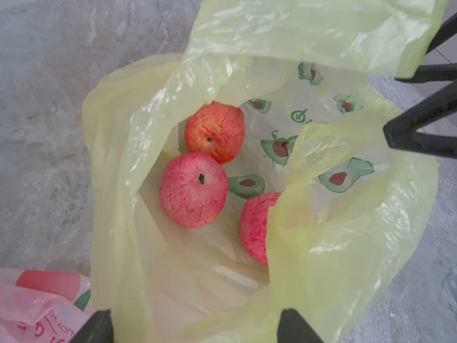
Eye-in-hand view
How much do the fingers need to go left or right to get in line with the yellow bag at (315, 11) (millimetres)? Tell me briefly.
Probably 49 mm to the right.
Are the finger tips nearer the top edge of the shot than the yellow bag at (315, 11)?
No.
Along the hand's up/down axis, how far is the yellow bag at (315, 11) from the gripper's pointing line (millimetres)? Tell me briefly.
Should be 80 mm up.
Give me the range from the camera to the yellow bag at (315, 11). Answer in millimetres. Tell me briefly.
It's 125 mm away.
